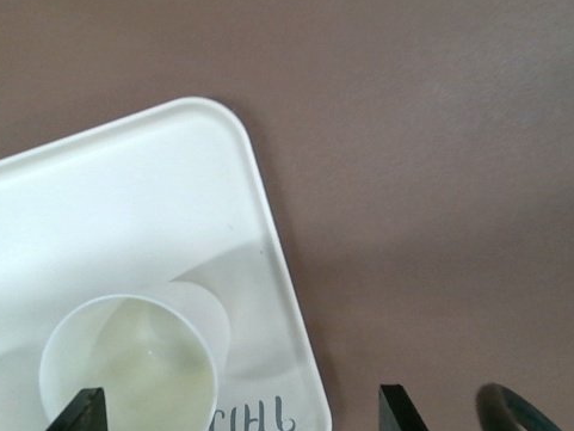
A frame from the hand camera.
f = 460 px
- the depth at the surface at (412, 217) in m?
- About 0.258 m
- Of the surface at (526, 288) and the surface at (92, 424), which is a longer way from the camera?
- The surface at (526, 288)
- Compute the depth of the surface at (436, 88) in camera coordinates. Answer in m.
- About 0.255 m
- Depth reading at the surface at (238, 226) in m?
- About 0.262 m
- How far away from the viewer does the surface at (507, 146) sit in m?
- About 0.253 m
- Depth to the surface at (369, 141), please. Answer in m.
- About 0.259 m
